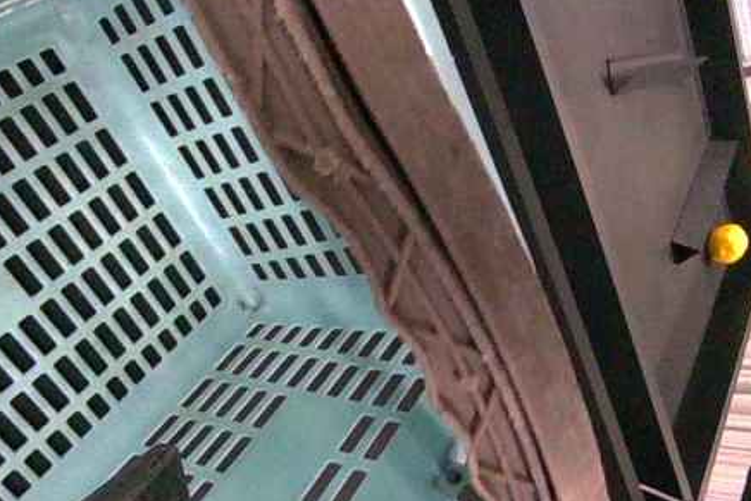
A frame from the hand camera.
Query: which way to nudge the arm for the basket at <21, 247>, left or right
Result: left
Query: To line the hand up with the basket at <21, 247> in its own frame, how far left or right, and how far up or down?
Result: left: 0.196 m; down: 0.069 m
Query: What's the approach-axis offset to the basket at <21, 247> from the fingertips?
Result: 0.237 m
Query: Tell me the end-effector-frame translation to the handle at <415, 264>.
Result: left: 0.006 m; up: 0.026 m; forward: 0.015 m
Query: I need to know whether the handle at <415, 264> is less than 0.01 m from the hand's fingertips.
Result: no
